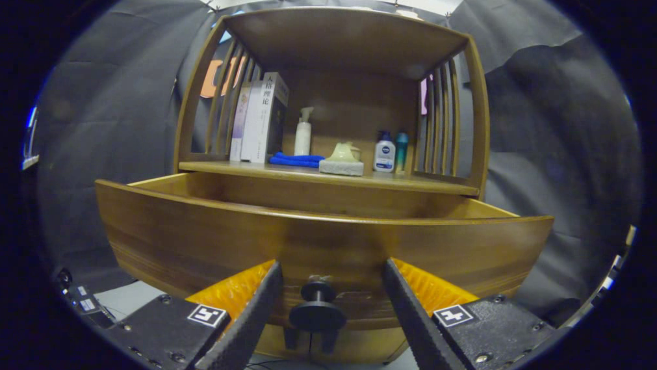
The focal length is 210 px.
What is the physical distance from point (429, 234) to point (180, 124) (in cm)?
41.1

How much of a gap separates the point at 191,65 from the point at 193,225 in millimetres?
1311

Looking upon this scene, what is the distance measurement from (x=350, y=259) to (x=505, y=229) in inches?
6.11

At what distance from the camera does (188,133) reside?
31.4cm

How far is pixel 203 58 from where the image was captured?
0.281 m

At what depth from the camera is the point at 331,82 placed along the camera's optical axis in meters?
0.583

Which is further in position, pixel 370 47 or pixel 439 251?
pixel 370 47

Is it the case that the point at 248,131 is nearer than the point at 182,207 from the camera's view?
No

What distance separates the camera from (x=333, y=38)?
39.3cm

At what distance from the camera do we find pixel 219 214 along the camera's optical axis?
0.138m

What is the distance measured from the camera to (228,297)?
0.086 meters

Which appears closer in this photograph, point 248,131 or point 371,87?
point 248,131

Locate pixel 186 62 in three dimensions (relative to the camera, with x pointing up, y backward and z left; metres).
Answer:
(0.861, -0.825, 0.891)

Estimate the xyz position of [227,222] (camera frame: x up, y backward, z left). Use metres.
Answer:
(-0.031, -0.139, 0.075)

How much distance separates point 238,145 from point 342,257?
0.388 meters

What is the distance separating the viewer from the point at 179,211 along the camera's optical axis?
13.7 cm

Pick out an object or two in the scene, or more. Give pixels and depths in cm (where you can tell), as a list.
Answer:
- small white bottle (384,153): 54.7 cm
- pale sponge-like block (342,164)
- cabinet (330,47): 44.2 cm
- white pump bottle (303,133): 52.2 cm
- drawer (323,250): 14.2 cm
- folded blue cloth (296,159)

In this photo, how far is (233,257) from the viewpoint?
5.62 inches
